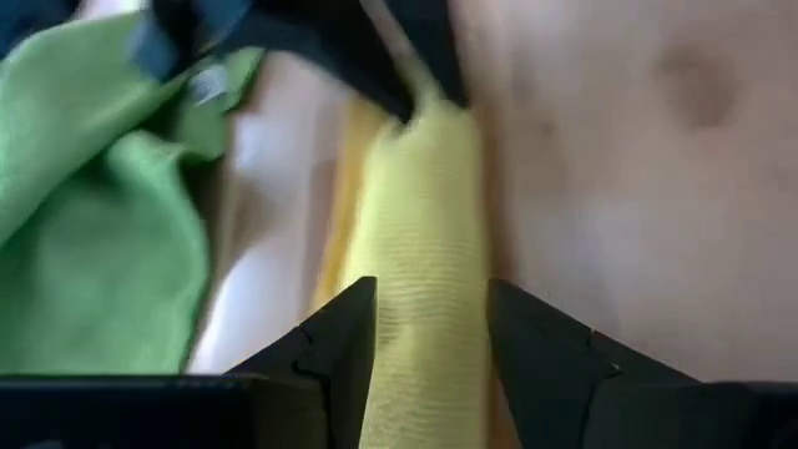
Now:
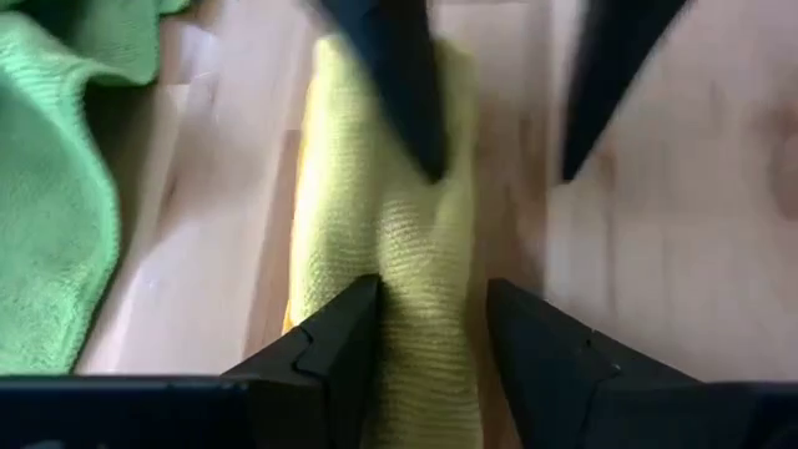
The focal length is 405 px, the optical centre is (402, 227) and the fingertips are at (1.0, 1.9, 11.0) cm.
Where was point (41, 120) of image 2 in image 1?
[153, 191]
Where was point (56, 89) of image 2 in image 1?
[161, 169]
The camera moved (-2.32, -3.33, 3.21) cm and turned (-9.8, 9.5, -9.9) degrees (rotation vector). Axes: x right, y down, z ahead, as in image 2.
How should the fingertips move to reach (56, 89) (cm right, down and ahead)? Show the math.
In image 1: (161, 169)
Lens distortion: small
With the camera's turn undone = (161, 169) rotated by (9.8, -9.5, 9.9) degrees = (66, 28)
Parallax in y = 28 − 89 = -61 px
Pixels from centre = 28 − 227 = -199 px
Depth = (focal length × move down − pixels from centre × move ahead) ÷ parallax = (405 × (-3.33) − (-199) × 3.21) ÷ (-61) = (-1348.65 − (-638.79)) ÷ (-61) = -709.86 ÷ (-61) = 11.6 cm
Right of the camera ≈ -10.0 cm
Down from the camera ≈ -4.1 cm
From the fingertips = (right, down, depth) − fingertips = (-10.0, -4.1, 11.6) − (1.0, 1.9, 11.0) = (-11.0, -6.0, 0.6) cm
Would the fingertips close on that exact spot? no
